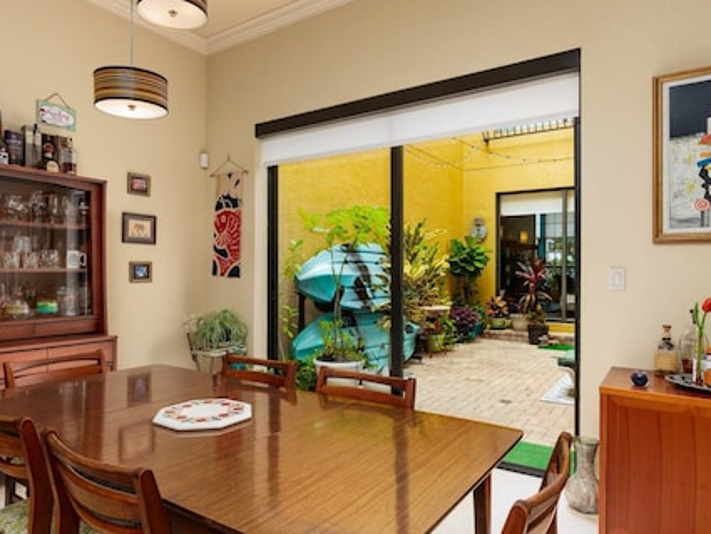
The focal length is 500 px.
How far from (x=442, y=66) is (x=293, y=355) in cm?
254

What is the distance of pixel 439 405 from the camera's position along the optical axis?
14.0ft

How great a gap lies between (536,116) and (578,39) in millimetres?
437

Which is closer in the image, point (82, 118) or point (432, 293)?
point (82, 118)

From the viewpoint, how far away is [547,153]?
6724 millimetres

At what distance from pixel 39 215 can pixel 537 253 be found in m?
5.43

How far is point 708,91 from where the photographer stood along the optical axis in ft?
7.89

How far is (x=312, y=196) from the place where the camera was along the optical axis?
429 centimetres

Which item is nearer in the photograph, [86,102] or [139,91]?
[139,91]

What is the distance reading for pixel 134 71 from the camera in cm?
208

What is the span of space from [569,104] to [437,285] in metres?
2.61

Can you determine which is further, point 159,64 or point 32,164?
point 159,64

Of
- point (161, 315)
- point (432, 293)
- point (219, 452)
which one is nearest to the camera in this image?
point (219, 452)

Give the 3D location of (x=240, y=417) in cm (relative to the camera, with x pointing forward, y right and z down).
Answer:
(171, -39, 51)

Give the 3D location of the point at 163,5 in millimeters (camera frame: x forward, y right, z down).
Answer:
(1976, -751, -1016)

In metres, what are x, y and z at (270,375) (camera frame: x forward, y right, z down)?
(2.28, -0.39, 0.50)

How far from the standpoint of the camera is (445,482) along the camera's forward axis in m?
1.23

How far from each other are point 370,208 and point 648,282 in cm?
204

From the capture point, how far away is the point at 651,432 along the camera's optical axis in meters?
2.08

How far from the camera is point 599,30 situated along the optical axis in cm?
271

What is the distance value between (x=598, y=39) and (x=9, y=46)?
11.7 ft

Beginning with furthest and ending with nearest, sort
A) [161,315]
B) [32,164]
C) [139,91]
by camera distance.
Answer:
[161,315] → [32,164] → [139,91]

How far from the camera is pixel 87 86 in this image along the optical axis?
365 centimetres
